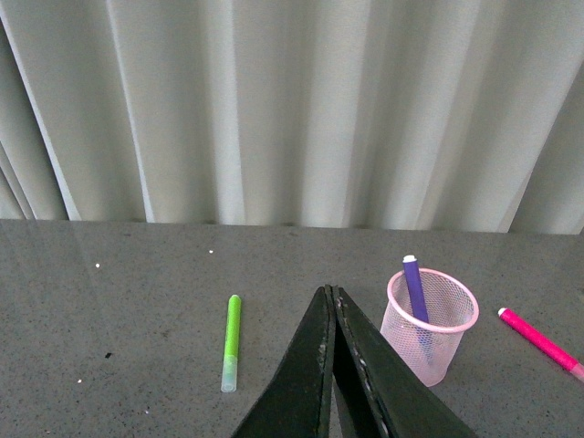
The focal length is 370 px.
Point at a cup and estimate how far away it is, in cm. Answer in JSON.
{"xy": [426, 346], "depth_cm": 35.3}
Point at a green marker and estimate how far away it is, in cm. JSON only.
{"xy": [234, 310], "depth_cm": 45.9}
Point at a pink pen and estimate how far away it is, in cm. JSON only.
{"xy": [568, 362], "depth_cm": 41.3}
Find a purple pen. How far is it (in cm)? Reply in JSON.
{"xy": [411, 264], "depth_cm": 38.8}
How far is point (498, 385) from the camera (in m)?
0.396
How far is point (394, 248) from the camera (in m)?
0.614
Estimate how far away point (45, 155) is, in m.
0.586
